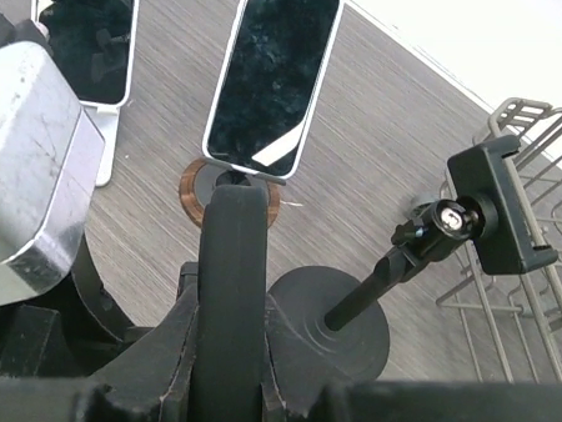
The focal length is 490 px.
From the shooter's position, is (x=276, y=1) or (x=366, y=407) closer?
(x=366, y=407)

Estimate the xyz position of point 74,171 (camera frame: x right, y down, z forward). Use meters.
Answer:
(-0.037, -0.007, 0.085)

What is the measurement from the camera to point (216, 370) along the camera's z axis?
3.32 inches

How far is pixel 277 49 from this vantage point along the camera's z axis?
0.37 meters

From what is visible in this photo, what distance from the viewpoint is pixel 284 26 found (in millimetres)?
372

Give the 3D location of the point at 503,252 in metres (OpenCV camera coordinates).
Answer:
(0.119, 0.023, 0.272)

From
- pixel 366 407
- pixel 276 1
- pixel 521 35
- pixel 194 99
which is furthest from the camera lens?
pixel 521 35

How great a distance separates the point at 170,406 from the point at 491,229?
0.24 metres

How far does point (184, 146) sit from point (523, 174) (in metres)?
0.41

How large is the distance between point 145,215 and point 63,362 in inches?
11.59

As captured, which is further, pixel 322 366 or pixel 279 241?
pixel 279 241

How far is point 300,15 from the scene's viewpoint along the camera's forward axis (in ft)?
1.22

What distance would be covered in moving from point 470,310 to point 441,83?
1.051ft

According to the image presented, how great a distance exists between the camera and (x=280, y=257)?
433 millimetres

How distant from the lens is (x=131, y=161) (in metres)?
0.44

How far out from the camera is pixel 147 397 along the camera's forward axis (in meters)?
0.07

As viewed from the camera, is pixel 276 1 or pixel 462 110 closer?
pixel 276 1

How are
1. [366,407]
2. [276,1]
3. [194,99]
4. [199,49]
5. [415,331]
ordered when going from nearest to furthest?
1. [366,407]
2. [276,1]
3. [415,331]
4. [194,99]
5. [199,49]

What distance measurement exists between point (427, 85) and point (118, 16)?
416mm

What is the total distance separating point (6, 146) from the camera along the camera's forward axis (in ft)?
0.22

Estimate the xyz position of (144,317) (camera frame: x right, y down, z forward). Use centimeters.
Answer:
(-10.5, 8.2, 36.3)

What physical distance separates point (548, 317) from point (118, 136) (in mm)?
441

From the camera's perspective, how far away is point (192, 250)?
0.41 meters
